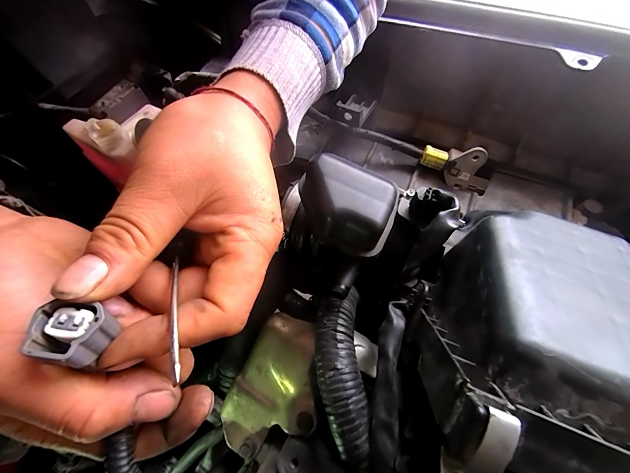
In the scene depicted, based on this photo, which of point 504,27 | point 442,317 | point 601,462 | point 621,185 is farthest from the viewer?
point 621,185

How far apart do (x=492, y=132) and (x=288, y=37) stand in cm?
29.7

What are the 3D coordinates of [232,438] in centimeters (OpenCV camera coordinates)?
(-6.6, 16.1, 23.3)

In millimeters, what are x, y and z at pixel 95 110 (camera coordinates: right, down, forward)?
(-280, -161, 372)

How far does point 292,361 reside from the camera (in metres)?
0.224

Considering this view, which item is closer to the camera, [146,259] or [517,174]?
[146,259]

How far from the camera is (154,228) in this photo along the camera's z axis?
12.0 cm

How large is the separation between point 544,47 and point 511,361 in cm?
31.2

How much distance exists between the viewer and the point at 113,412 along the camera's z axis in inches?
4.32

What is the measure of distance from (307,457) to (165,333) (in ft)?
0.491

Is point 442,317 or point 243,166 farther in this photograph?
point 442,317

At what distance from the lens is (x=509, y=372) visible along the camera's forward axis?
0.113 meters

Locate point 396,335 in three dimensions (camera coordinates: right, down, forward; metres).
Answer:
(0.052, 0.063, 0.184)

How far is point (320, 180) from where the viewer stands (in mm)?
196

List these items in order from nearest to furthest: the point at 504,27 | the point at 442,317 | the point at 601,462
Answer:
the point at 601,462, the point at 442,317, the point at 504,27

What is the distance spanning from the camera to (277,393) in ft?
0.746

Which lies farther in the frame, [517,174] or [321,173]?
[517,174]

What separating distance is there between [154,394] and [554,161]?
444 millimetres

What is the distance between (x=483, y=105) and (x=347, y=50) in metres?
0.222

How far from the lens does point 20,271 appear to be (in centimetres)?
11.8

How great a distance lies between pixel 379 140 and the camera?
1.107ft

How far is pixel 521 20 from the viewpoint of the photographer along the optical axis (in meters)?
0.281

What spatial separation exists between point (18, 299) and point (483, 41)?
418 millimetres
